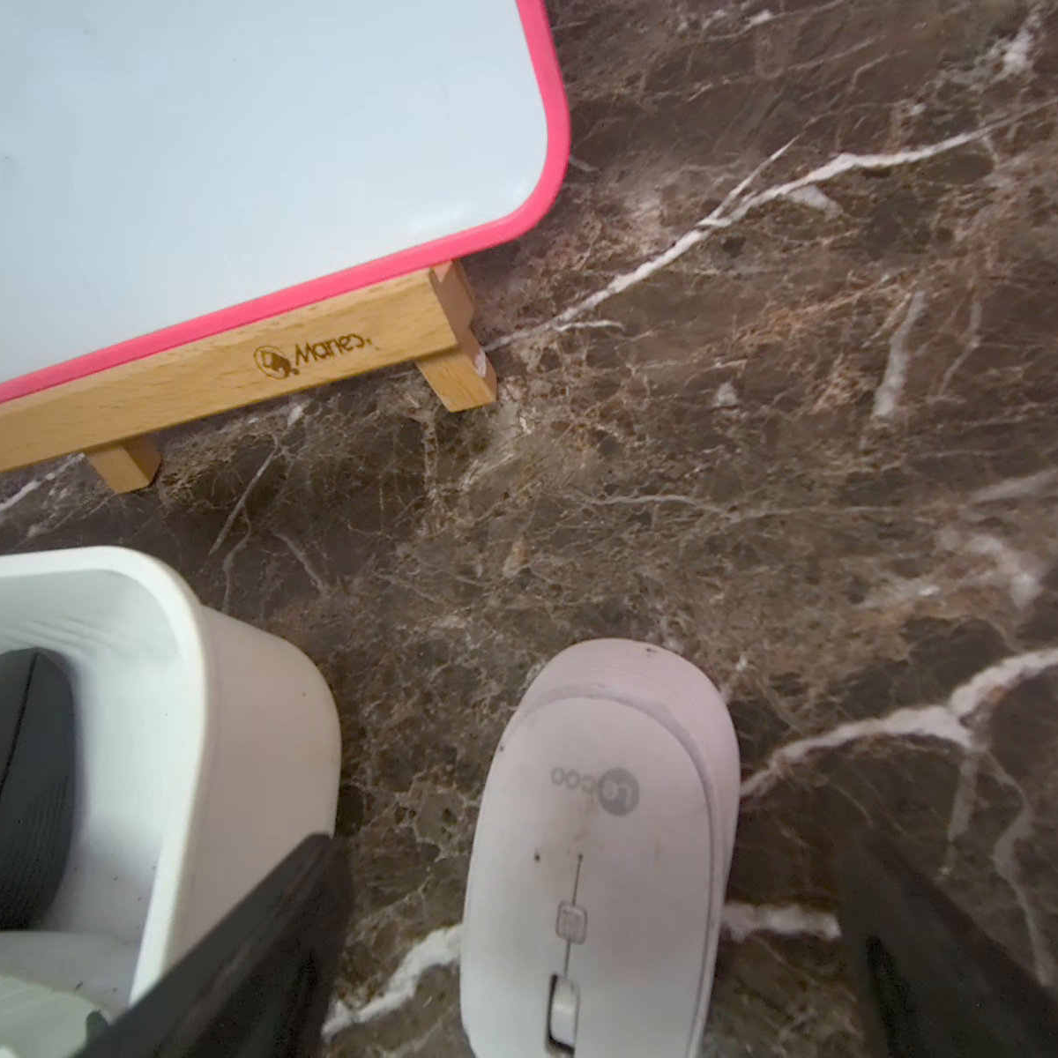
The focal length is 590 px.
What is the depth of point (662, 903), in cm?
12.4
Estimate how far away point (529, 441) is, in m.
0.206
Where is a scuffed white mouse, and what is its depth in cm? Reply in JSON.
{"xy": [606, 853], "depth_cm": 12.7}
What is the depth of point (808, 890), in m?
0.141
